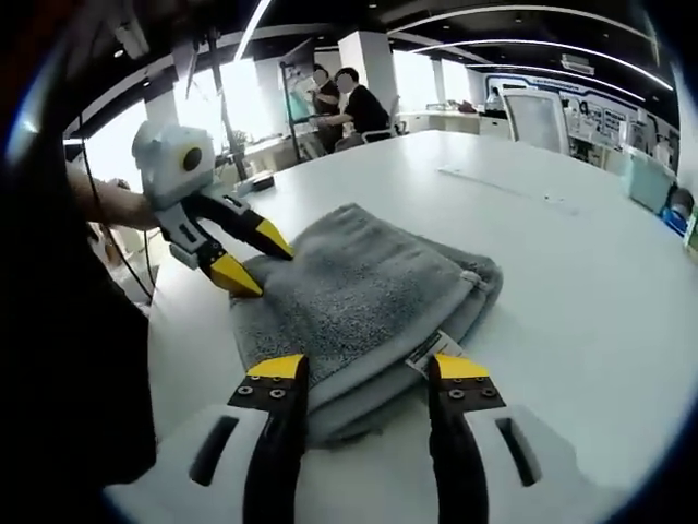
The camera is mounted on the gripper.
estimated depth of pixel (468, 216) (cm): 27
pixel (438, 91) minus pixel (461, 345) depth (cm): 423
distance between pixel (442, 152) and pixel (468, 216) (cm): 40
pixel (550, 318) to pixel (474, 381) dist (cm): 12
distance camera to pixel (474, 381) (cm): 8
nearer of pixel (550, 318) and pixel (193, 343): pixel (550, 318)
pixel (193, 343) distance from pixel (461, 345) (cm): 24
